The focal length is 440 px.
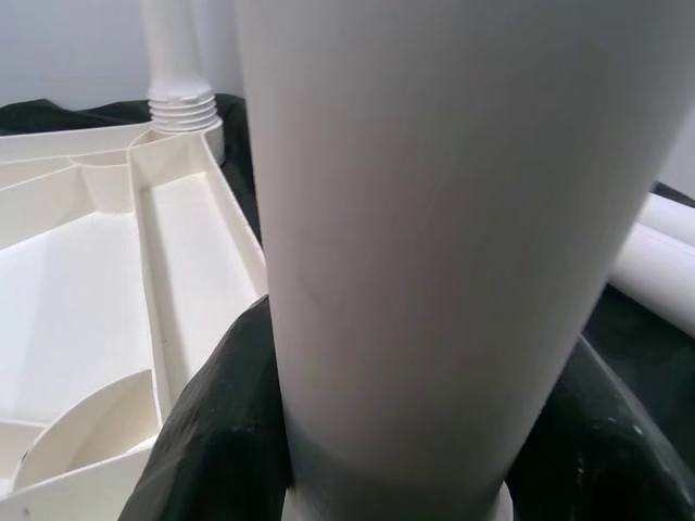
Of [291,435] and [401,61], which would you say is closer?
[401,61]

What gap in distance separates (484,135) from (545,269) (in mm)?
18

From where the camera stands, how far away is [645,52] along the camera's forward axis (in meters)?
0.040

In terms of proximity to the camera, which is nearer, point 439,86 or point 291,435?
point 439,86

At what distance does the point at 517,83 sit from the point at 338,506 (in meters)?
0.058

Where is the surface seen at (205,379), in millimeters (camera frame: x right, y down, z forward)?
(-20, 18, 62)

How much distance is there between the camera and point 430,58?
40mm

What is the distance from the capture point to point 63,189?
0.357 meters

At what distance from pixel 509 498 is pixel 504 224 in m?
0.042

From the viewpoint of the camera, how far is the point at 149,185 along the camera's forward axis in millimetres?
420

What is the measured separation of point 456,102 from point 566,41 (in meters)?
0.011

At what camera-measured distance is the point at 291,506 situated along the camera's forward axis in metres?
0.067

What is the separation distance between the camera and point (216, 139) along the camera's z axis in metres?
0.508

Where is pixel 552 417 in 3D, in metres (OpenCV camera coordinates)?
(0.027, 0.022, 0.058)

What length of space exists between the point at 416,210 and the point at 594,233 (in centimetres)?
2.1

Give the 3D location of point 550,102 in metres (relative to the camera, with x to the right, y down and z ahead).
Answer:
(0.019, -0.014, 0.042)

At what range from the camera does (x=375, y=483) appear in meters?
0.058

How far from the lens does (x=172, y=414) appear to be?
2.42 inches

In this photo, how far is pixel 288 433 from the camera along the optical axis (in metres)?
0.062

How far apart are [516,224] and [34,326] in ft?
0.919
